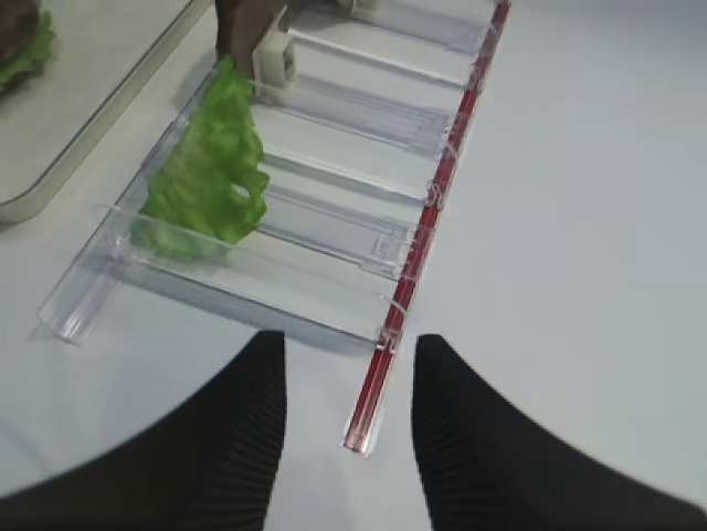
Question: find the forward offset of the lettuce located at 207,190 from the fingertips along the approach axis
Report lengths in centimeters. Use a full sentence.
Answer: Projected onto the approach axis, the distance from the fingertips to the lettuce located at 207,190 comes to 17.9 centimetres.

Question: What lateral offset separates the red strip located at 379,371 from the gripper's fingertips? Report lengths in centimeters. Use a full sentence.
Answer: The off-center distance of the red strip located at 379,371 from the gripper centerline is 1.4 centimetres right.

Question: Please report the left/right offset of the lettuce located at 207,190 from the gripper. Report lengths in centimeters. Use a full sentence.
Answer: The sideways correction needed to align the end effector with the lettuce located at 207,190 is 7.9 centimetres left.

Question: How far do you have to raise or lower the gripper, in its own frame, to point straight at the red strip located at 379,371? Report lengths in centimeters. Use a full sentence.
Answer: In gripper coordinates, the vertical delta from the gripper's pointing axis to the red strip located at 379,371 is 10.3 centimetres down.

Question: How far must I push the gripper forward so the fingertips line up with the red strip located at 379,371? Report lengths in centimeters. Use a full sentence.
Answer: In the gripper's forward direction, the gap from the tips to the red strip located at 379,371 measures 14.6 centimetres.

